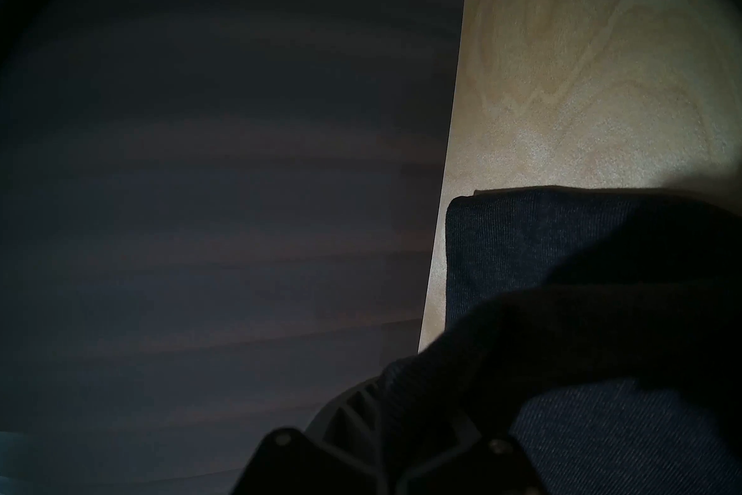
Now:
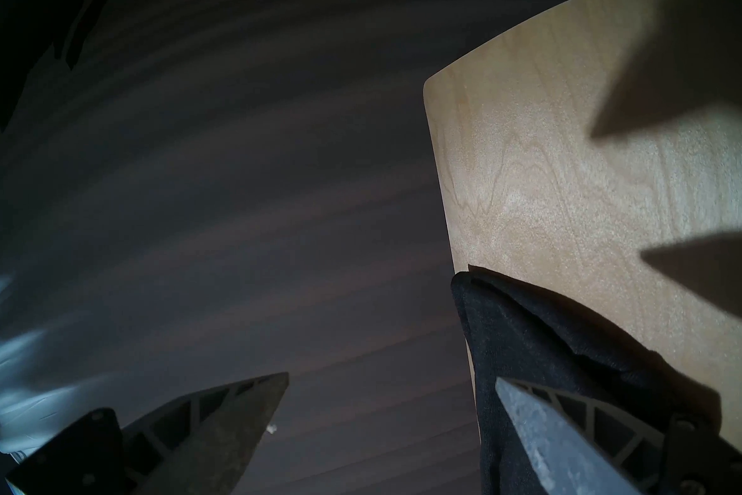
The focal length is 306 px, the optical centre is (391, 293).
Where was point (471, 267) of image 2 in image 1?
[482, 192]
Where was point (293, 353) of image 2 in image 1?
[162, 323]
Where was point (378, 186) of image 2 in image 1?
[324, 141]
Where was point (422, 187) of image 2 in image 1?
[373, 160]
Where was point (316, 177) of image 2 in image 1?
[253, 104]
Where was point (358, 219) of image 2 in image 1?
[290, 172]
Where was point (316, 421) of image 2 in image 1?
[177, 416]
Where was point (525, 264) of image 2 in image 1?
[624, 159]
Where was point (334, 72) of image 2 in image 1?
[315, 0]
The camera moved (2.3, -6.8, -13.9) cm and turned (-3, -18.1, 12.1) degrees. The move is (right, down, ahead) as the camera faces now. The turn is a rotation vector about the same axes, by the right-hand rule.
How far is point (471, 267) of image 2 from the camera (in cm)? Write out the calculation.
In image 1: (482, 192)
Lens distortion: small
Corrected for the turn = (482, 192) rotated by (3, 18.1, -12.1) degrees = (574, 126)
Parallax in y = 126 - 267 = -141 px
Pixels from centre = 126 - 293 = -167 px
Depth = (focal length · move down - pixels from centre · move ahead) / parallax = (306 · (-6.8) - (-167) · (-13.9)) / (-141) = (-2080.8 - 2321.3) / (-141) = -4402.1 / (-141) = 31.2 cm
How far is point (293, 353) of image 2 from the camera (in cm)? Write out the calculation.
In image 1: (162, 323)
Lens distortion: too large to triangulate
Depth by eye ≈ 93.0 cm
